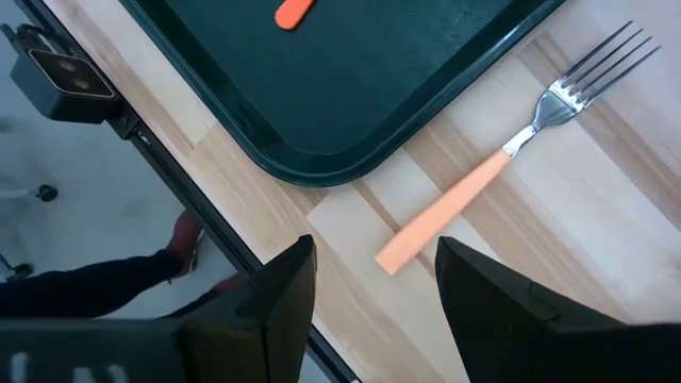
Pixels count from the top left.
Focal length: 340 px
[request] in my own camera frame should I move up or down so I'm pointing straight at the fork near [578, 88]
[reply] up
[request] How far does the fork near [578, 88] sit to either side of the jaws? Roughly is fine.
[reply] 14 cm right
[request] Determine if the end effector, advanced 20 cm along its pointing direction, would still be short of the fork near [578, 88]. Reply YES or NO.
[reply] NO
